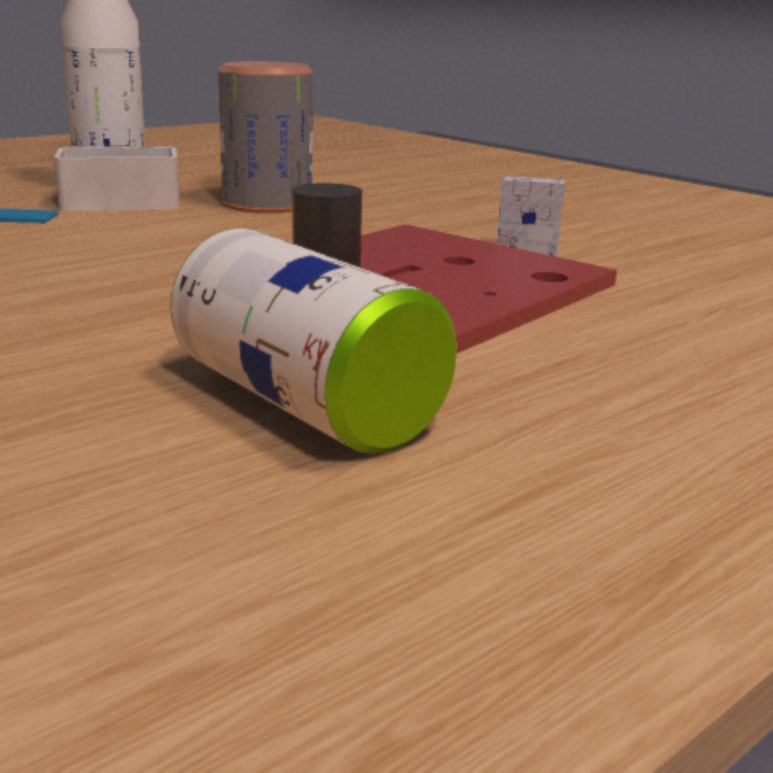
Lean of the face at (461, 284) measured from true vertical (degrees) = 90
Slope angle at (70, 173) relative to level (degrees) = 90
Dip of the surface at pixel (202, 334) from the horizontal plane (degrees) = 84
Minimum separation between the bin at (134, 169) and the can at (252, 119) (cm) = 3.4
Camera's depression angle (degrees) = 23
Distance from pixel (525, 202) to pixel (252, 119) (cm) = 22.7
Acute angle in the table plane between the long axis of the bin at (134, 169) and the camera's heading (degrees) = 76
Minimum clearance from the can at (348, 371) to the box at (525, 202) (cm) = 23.5
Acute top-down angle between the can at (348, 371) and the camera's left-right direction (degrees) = 49
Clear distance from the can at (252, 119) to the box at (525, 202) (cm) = 18.2
